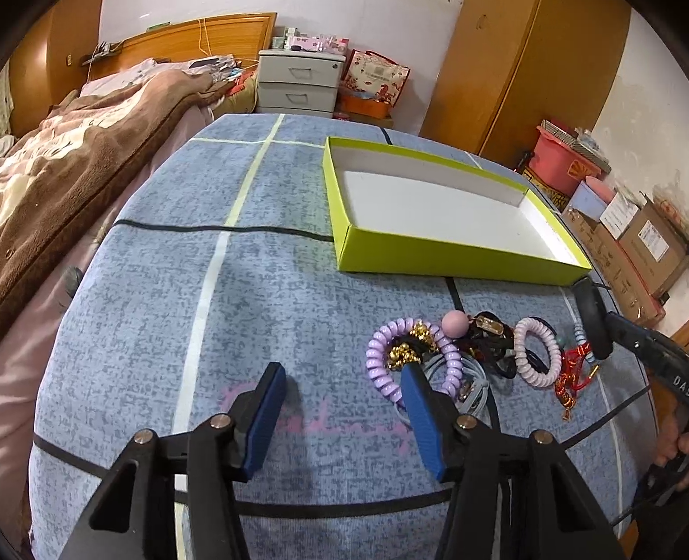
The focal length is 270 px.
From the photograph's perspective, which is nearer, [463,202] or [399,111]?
[463,202]

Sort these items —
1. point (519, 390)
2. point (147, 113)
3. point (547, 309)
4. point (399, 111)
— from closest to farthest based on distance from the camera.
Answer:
point (519, 390)
point (547, 309)
point (147, 113)
point (399, 111)

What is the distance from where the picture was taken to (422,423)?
0.264 ft

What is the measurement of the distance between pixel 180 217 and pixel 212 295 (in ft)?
0.27

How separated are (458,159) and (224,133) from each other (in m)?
0.33

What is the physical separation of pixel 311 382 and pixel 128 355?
0.318 ft

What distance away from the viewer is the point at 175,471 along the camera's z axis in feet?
0.18

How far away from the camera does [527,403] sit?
0.429ft

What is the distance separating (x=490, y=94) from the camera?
828mm

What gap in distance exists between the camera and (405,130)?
1666 millimetres

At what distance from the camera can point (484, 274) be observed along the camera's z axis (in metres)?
0.19

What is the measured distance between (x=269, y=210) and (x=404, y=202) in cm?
12.1

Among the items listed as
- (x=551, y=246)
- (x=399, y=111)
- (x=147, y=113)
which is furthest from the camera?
(x=399, y=111)

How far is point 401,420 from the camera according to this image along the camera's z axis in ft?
0.38

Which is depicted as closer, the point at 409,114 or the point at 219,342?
the point at 219,342

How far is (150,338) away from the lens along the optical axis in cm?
11.2

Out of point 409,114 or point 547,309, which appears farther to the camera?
point 409,114

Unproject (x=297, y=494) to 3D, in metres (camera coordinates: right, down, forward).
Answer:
(-0.019, 0.086, 0.084)

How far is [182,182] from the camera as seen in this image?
0.20 m

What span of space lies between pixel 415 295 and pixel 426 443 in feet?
0.35

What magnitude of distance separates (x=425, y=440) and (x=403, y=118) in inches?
76.40

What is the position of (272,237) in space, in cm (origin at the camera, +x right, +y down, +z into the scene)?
(-4.7, -2.9, 17.6)

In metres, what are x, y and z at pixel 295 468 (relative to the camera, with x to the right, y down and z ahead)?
(-0.020, 0.077, 0.092)
